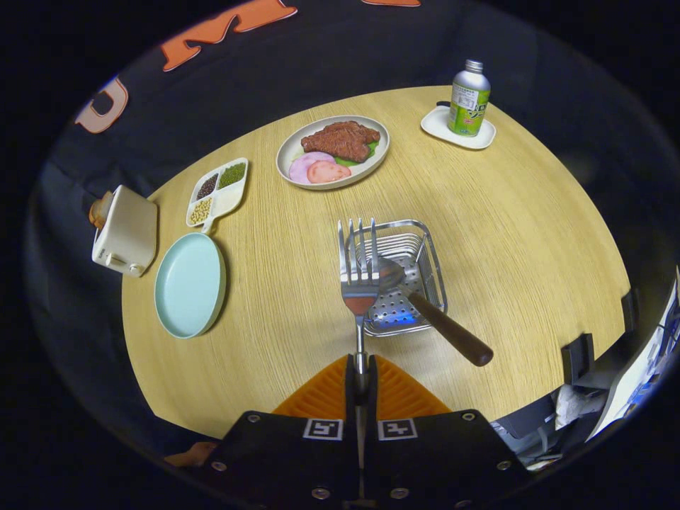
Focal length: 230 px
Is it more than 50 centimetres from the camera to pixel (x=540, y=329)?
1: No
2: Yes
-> 1: No
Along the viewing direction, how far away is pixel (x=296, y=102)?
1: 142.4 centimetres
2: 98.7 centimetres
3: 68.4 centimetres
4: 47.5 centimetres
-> 4: 47.5 centimetres
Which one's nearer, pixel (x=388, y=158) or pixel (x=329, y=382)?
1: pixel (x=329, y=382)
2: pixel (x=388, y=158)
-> 1: pixel (x=329, y=382)
